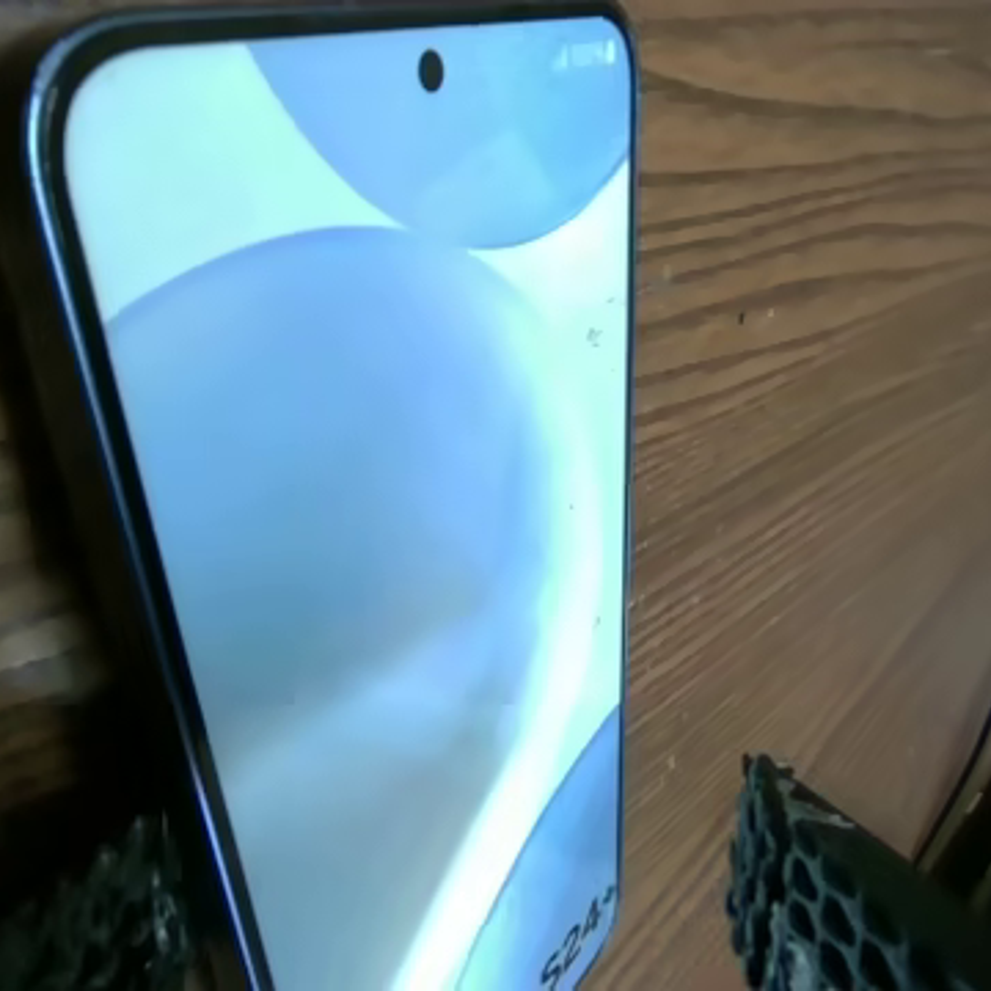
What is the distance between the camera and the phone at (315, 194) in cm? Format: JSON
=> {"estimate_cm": 7.7}
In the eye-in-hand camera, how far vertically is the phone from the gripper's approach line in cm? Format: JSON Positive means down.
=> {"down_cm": -6.2}
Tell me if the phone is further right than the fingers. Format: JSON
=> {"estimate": false}
